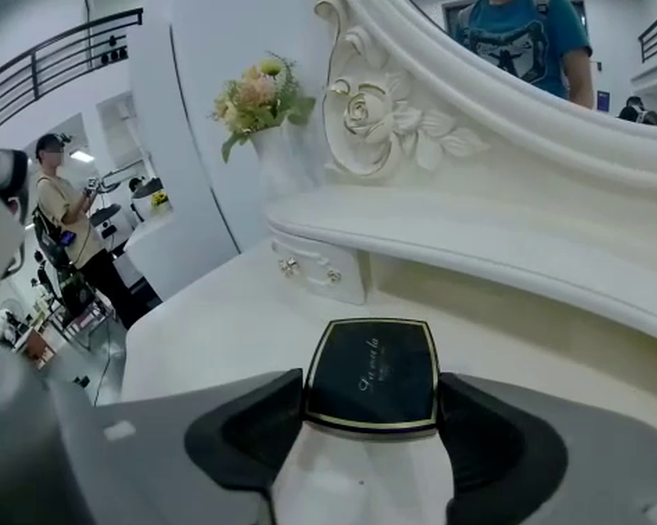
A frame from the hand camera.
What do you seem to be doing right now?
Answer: Gripping a black, gold-trimmed item
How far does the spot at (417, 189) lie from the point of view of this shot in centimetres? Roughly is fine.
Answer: Approximately 23 cm.
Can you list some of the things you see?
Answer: Black gold-edged item, flowers in a white vase, mirror, small drawer, people, railing
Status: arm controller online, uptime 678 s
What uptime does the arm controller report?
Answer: 678 s
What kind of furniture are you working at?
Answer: You are at a white dressing table with a carved mirror frame.
